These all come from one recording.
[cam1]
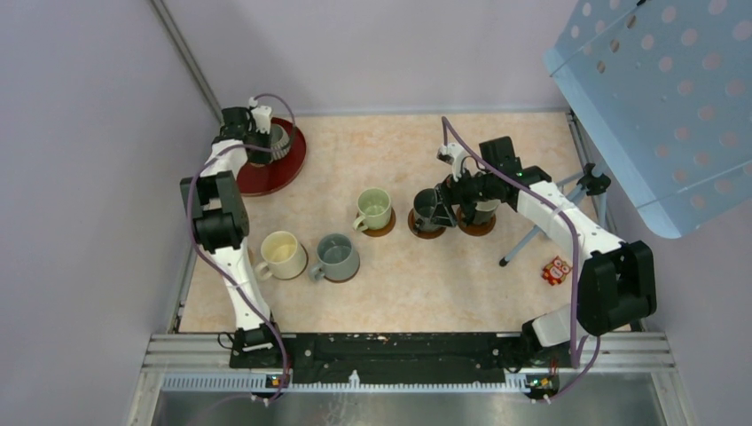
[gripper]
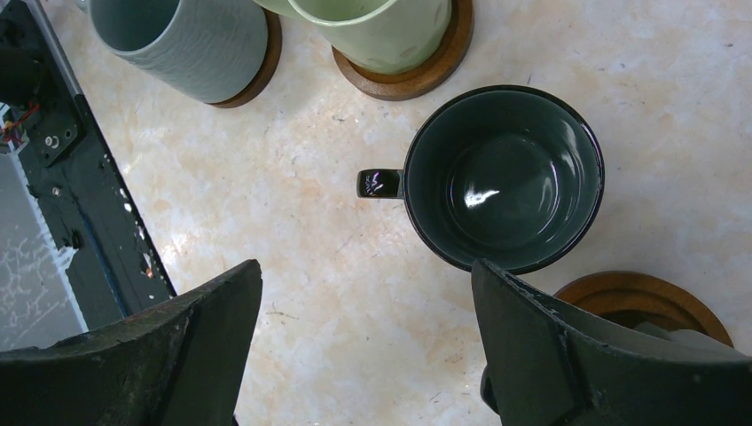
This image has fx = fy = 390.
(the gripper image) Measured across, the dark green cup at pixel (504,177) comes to 9 cm.
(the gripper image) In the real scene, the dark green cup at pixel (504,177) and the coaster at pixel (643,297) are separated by 11 cm, point to point.
